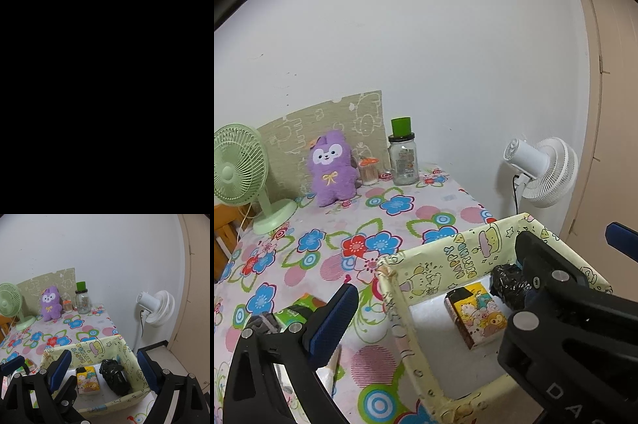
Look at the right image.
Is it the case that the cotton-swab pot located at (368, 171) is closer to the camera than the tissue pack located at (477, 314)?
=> no
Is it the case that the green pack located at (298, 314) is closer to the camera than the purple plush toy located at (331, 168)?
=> yes
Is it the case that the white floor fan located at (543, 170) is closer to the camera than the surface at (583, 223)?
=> yes
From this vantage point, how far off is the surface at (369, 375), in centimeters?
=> 16.6
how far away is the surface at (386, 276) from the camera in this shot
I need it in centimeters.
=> 17.3
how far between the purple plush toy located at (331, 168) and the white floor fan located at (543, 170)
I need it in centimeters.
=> 68.3
